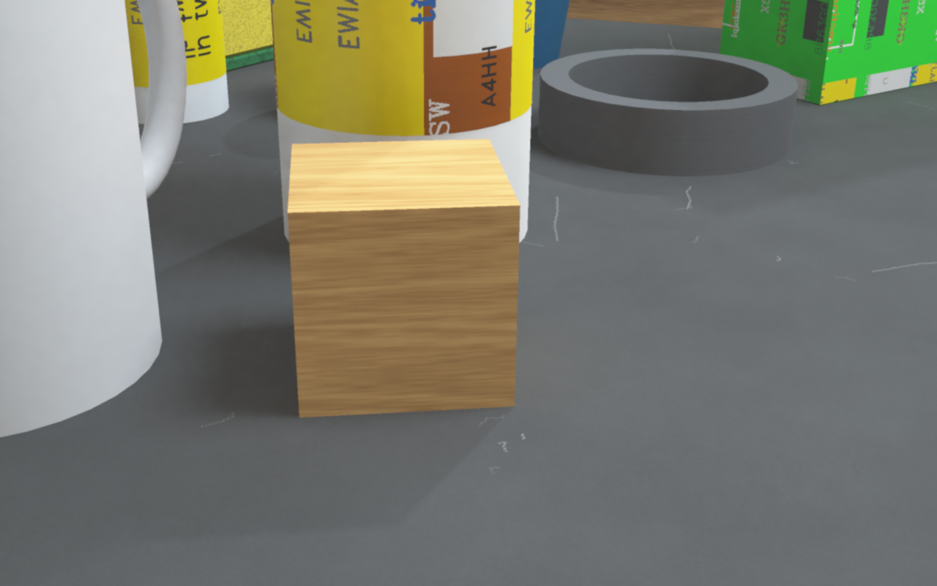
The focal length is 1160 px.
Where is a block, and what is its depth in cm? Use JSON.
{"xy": [402, 277], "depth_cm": 24.5}
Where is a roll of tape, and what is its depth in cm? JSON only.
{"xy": [664, 124], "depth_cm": 40.4}
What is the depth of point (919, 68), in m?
0.529
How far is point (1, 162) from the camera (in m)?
0.227
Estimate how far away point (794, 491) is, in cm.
23.1
